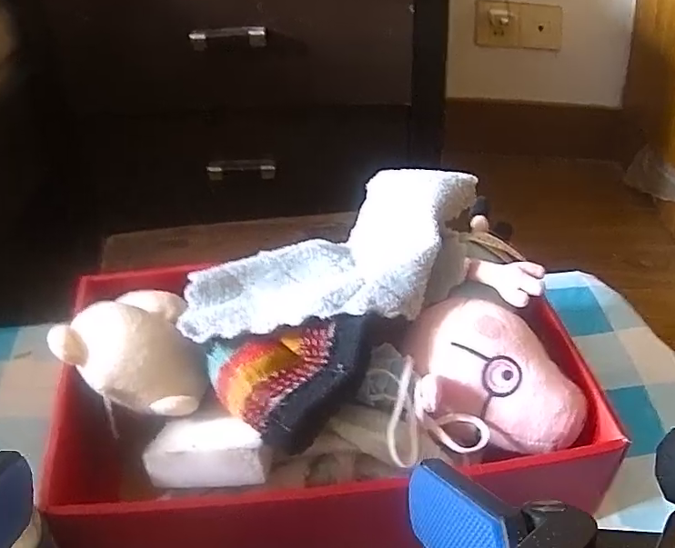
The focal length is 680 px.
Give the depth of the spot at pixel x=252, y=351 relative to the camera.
335 millimeters

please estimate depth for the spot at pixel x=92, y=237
975 millimeters

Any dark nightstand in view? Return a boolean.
true

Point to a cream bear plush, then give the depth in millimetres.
x=136, y=357, 340 millimeters

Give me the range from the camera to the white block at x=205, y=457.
314 millimeters

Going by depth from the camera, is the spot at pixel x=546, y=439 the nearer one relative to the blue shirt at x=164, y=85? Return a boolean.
no blue shirt visible

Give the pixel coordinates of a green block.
can't see any green block

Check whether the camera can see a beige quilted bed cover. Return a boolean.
false

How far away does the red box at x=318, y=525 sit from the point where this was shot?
302 millimeters

